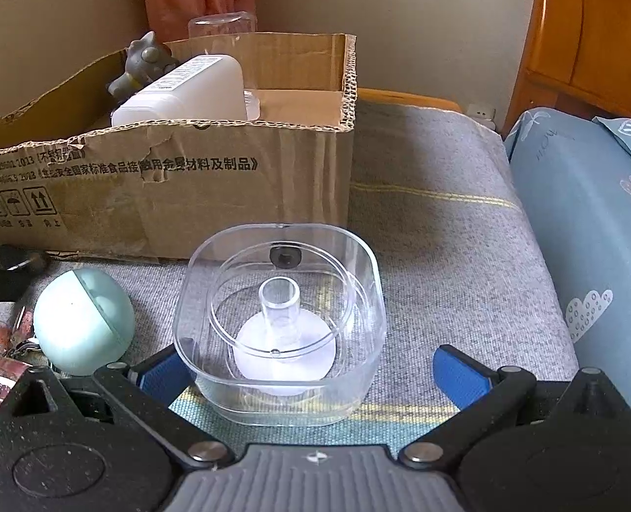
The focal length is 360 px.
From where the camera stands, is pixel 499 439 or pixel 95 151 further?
pixel 95 151

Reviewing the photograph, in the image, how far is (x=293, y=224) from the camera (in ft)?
0.483

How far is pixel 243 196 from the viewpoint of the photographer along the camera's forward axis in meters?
0.148

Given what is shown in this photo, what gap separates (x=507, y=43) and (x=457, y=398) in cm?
105.6

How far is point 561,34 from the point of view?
1.936 feet

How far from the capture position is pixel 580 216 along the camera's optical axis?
49.0 cm

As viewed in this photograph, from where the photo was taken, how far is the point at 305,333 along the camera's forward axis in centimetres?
12.9

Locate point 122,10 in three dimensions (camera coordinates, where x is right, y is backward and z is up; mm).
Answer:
(-400, -551, 510)

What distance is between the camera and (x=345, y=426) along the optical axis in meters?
0.124

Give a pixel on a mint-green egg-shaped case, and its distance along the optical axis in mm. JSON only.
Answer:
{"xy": [84, 322], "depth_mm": 133}

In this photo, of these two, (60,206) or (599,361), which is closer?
(60,206)

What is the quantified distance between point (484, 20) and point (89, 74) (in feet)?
3.138

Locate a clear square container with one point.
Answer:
(280, 322)

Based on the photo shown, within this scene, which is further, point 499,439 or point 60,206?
point 60,206

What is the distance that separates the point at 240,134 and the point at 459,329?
0.129 meters

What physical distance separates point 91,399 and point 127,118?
5.48 inches

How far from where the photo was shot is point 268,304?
12.5 centimetres

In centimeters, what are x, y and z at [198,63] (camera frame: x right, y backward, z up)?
(-7.1, -19.3, 11.7)

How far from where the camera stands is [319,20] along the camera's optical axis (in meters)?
0.851
